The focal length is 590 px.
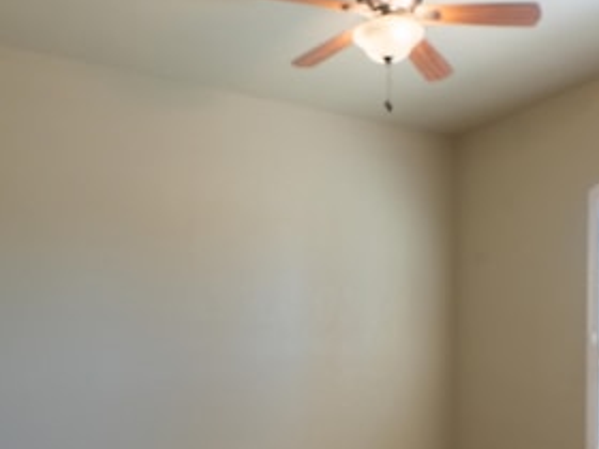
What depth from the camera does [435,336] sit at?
4350 mm

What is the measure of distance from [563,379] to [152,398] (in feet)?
8.08

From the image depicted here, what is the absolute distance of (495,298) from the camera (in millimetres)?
4014

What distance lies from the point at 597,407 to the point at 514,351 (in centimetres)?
75

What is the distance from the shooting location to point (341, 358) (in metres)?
4.03

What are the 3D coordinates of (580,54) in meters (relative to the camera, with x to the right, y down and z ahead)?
(1.50, -0.88, 3.18)

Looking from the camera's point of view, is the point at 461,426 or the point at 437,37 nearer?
the point at 437,37

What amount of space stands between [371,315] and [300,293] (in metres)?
0.57

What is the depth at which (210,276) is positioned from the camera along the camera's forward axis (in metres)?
3.74

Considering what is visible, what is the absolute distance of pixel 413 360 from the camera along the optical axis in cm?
425

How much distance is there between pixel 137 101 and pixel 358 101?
136cm

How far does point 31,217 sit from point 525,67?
2816 mm

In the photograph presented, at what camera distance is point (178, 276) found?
3656mm

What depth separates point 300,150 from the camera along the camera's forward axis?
4.12 meters

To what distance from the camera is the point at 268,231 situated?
3929mm

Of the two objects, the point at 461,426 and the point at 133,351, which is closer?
the point at 133,351

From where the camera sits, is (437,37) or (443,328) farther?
(443,328)

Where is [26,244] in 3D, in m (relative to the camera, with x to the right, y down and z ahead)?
(-1.43, 0.14, 3.34)

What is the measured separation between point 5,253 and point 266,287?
1.46 meters

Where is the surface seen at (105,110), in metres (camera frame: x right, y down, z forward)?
(-1.07, -0.61, 3.62)

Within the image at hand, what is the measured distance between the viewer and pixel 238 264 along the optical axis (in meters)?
3.82
